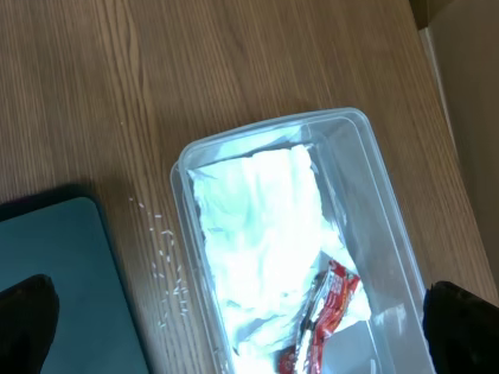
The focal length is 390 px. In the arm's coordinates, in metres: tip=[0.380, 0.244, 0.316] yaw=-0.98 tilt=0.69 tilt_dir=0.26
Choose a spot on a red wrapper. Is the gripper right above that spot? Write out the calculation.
Red wrapper: pixel (327, 302)
Spot straight below the gripper: (160, 250)
Gap right in the image ≈ 0.156 m
Gap up in the image ≈ -0.047 m
Image right, in the arm's axes = (cos(yaw), sin(yaw)) = (cos(-0.98), sin(-0.98)) = (0.557, -0.830)
Image up, in the arm's axes = (-sin(yaw), cos(yaw)) = (0.830, 0.557)
Move = gap right × image right + gap up × image up = 0.156 × (0.557, -0.830) + (-0.047) × (0.830, 0.557) = (0.048, -0.156) m
Goal = tip + move = (0.380, 0.244) + (0.048, -0.156) = (0.428, 0.088) m
Length of the move = √(0.048² + (-0.156)²) = 0.163 m
Lined up (within 0.02 m)? 0.163 ≥ 0.02, so no
